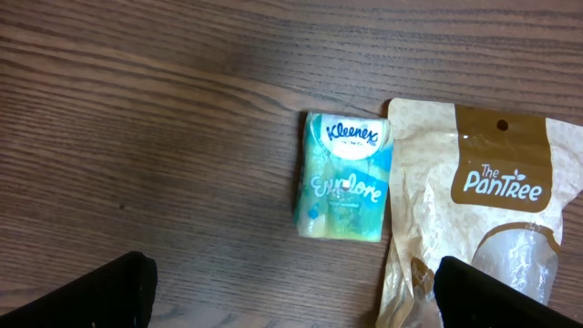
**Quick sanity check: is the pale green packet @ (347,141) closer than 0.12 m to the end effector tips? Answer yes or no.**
yes

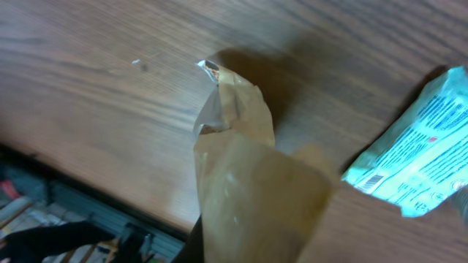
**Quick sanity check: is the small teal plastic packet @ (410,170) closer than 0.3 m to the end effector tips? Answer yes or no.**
yes

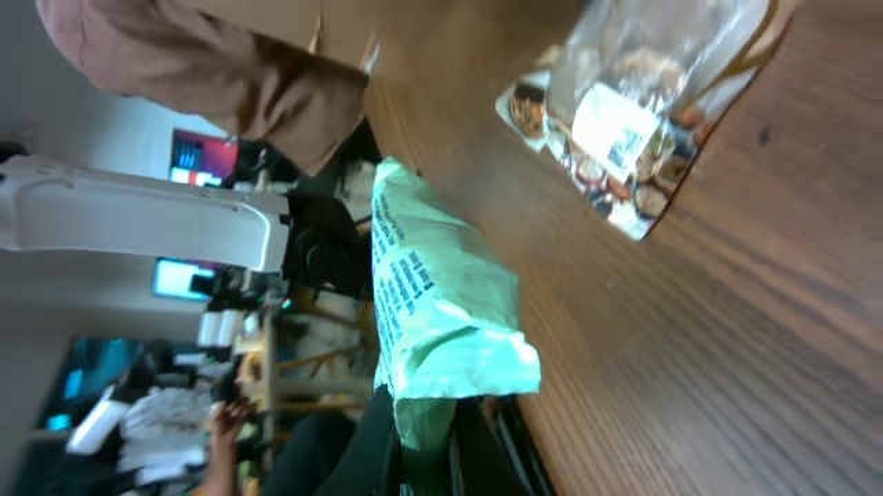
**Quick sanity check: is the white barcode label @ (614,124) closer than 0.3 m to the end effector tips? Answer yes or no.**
yes

